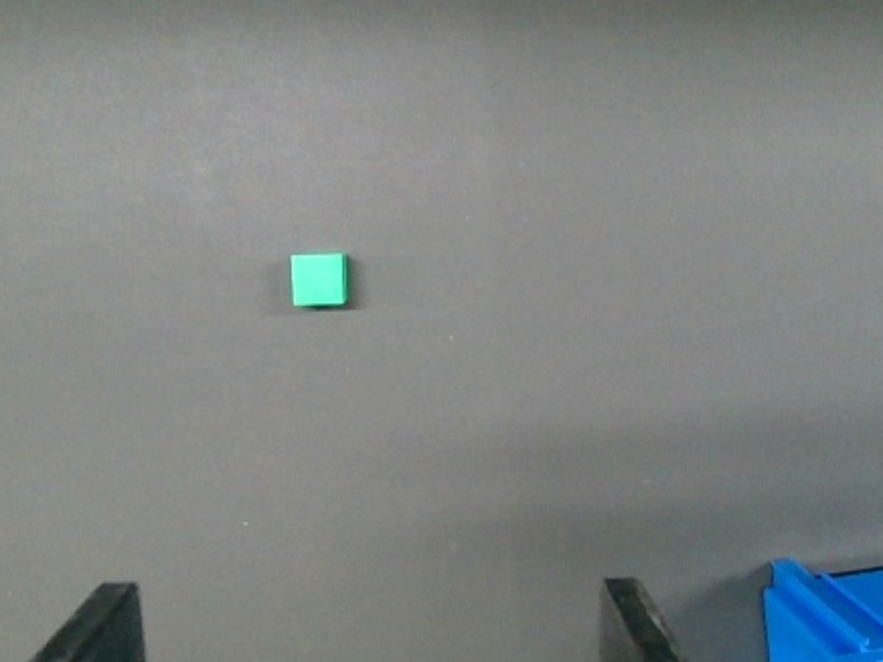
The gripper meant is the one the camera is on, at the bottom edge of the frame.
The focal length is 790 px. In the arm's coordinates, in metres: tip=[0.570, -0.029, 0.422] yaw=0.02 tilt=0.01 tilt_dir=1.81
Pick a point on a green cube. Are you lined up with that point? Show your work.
Green cube: at (320, 276)
Going straight down, the gripper lands at: (412, 376)
Gap right in the image ≈ -0.060 m
Gap up in the image ≈ 0.076 m
Image right, in the arm's axes = (cos(yaw), sin(yaw)) = (cos(0.02), sin(0.02)) = (1.000, 0.020)
Image up, in the arm's axes = (-sin(yaw), cos(yaw)) = (-0.020, 1.000)
Move = gap right * image right + gap up * image up = -0.060 * (1.000, 0.020) + 0.076 * (-0.020, 1.000) = (-0.062, 0.075) m
Goal = tip + move = (0.570, -0.029) + (-0.062, 0.075) = (0.508, 0.046) m
Distance to move = sqrt((-0.062)^2 + 0.075^2) = 0.097 m
Lined up (within 0.02 m)? 0.097 >= 0.02, so no
